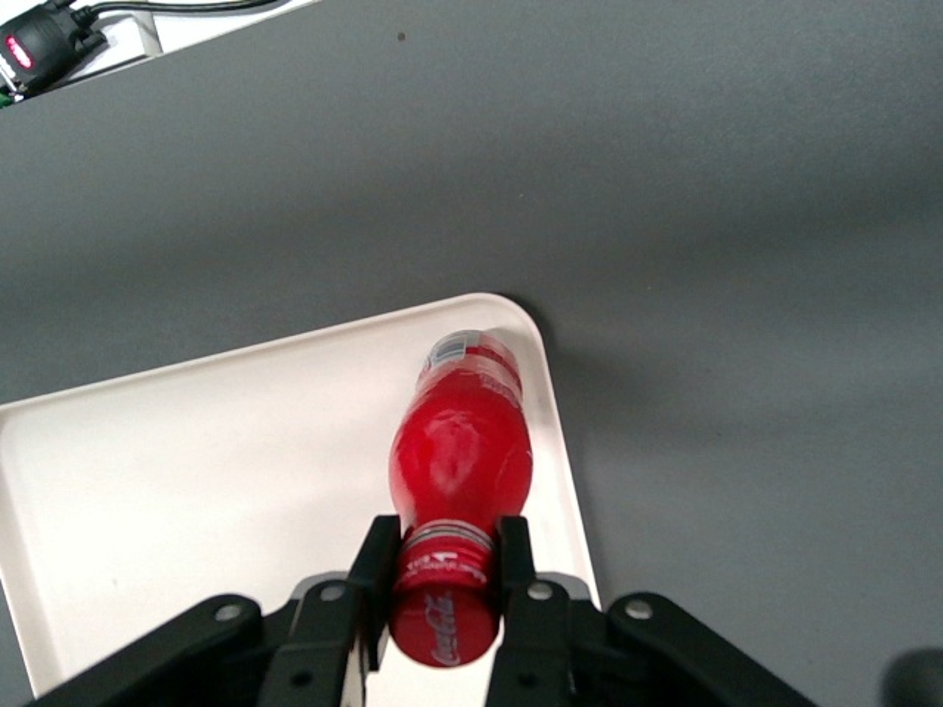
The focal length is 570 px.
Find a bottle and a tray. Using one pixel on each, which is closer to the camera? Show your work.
Bottle: pixel (460, 455), depth ≈ 16.9 cm
Tray: pixel (162, 489), depth ≈ 35.1 cm
Comparison: 16.9 < 35.1
Closer to the camera: bottle
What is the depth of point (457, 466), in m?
0.17
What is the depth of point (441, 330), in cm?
31.9
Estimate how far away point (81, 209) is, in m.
0.34
